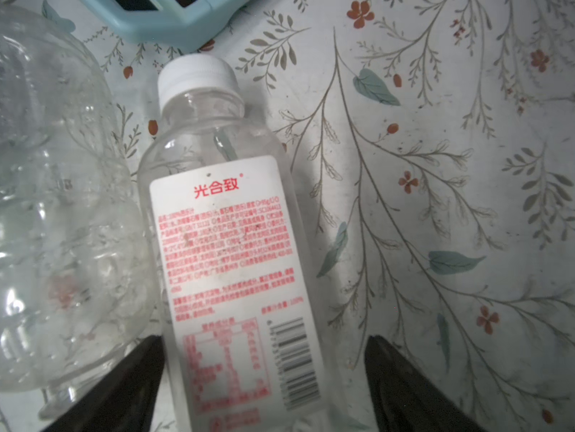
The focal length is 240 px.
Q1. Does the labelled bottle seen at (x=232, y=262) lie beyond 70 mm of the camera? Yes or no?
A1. Yes.

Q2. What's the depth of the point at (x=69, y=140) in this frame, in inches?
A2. Approximately 3.5 in.

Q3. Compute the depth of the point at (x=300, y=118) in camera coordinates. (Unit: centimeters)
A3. Looks like 15.0 cm.

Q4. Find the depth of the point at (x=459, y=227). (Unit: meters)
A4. Approximately 0.158 m.

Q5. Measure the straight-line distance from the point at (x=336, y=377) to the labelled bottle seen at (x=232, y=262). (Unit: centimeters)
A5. Roughly 9.5 cm in a straight line.

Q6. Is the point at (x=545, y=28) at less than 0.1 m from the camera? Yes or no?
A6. No.

